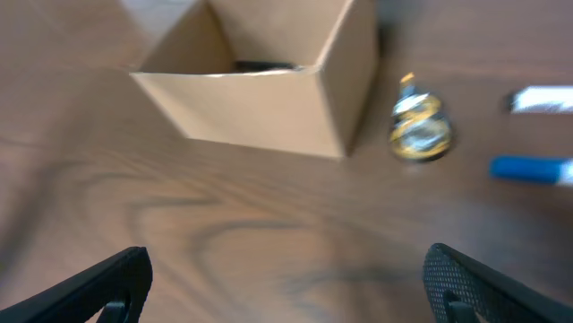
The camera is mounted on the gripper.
1. What depth would a depth sensor at the camera report for the blue cap at (512, 167)? Report lengths in mm. Roughly is fine.
Around 194 millimeters.
2. side-to-side offset of the blue cap at (512, 167) from fingertips
Report lengths in mm. Roughly is fine.
Right: 154 millimeters.
